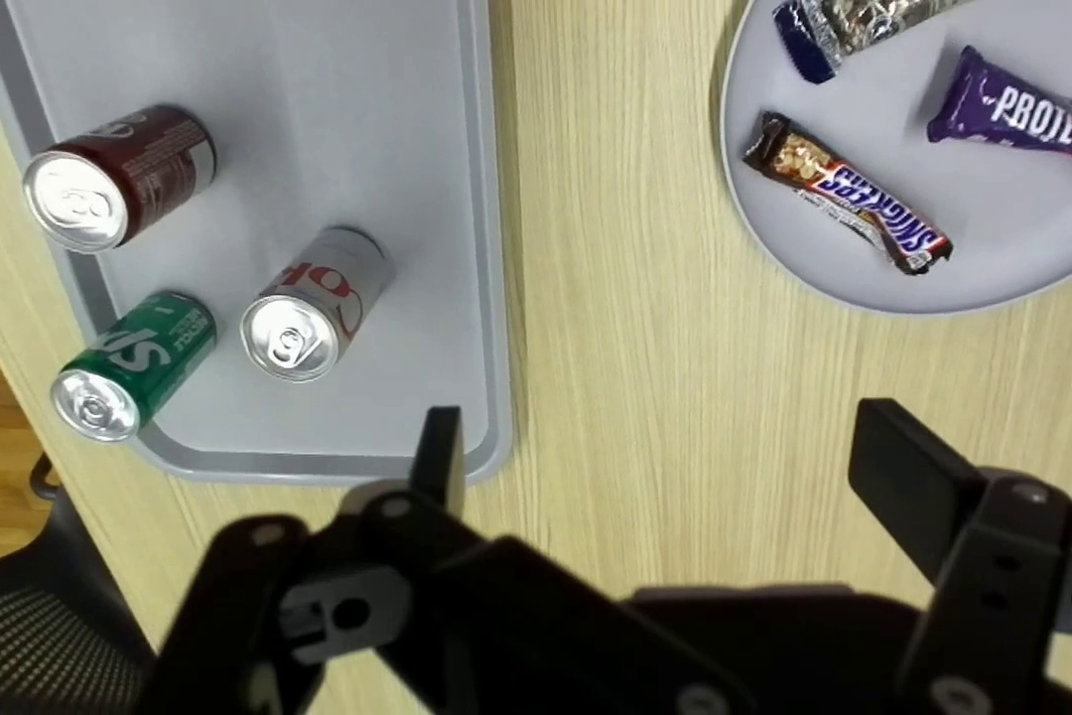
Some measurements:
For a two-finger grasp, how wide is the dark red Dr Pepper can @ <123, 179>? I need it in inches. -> 2.3 in or so.
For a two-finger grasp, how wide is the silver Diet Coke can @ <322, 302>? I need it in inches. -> 2.1 in or so.
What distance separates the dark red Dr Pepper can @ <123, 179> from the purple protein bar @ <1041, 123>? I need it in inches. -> It comes to 18.6 in.
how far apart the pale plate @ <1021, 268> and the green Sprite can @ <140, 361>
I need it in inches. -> That's roughly 21.2 in.
